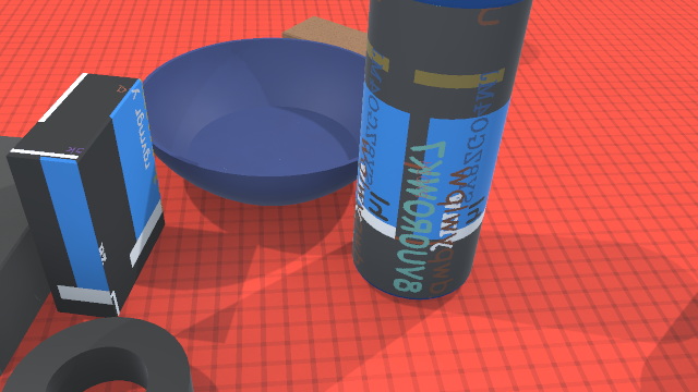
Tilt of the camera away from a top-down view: 52 deg
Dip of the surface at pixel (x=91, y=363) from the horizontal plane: 90 deg
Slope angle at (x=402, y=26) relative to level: 90 deg
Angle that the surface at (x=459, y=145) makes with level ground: 90 deg
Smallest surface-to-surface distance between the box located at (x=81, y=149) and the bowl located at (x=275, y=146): 0.4 centimetres
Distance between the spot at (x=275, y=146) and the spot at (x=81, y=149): 13.7 centimetres
